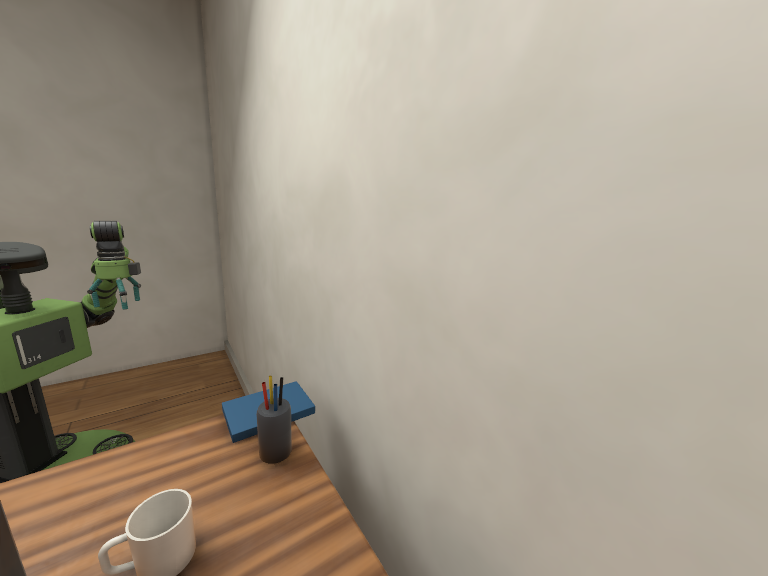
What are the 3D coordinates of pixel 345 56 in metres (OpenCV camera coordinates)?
(-0.091, -0.547, 0.728)

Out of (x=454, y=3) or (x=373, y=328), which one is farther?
(x=373, y=328)

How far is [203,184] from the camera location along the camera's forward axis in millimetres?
2379

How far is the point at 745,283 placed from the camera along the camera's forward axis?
0.26 metres

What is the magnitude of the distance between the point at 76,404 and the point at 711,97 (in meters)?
2.97

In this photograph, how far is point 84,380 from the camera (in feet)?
7.29

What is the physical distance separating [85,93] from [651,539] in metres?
3.04

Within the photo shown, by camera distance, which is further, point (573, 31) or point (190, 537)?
point (190, 537)

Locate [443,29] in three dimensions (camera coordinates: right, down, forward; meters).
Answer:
(0.095, -0.412, 0.491)

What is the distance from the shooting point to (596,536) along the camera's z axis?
1.264 feet

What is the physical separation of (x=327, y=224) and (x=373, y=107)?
1.128 feet

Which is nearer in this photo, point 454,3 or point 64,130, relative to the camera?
point 454,3

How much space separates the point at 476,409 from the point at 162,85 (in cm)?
279.5

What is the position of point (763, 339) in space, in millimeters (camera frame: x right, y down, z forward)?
(320, 43, 259)

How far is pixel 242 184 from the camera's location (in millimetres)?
1692

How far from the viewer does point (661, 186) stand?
30.1 cm

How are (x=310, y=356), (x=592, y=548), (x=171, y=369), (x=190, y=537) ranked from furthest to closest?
(x=171, y=369) > (x=310, y=356) > (x=190, y=537) > (x=592, y=548)

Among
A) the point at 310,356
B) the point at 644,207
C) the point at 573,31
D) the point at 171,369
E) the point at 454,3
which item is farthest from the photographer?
the point at 171,369

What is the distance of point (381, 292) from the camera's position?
71.2 cm

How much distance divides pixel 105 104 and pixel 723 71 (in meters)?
2.86

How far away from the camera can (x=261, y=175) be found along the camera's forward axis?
1.38m

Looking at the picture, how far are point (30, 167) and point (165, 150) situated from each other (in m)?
0.71

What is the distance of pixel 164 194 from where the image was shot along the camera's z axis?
2255 millimetres
